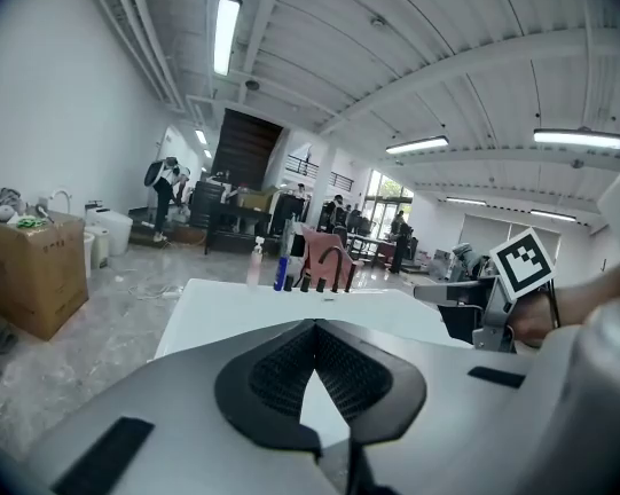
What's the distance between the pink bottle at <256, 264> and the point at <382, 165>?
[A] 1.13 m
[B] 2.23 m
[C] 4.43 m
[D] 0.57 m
C

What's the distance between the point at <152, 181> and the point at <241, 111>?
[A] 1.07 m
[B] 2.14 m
B

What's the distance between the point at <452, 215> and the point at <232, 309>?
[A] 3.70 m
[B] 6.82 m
B

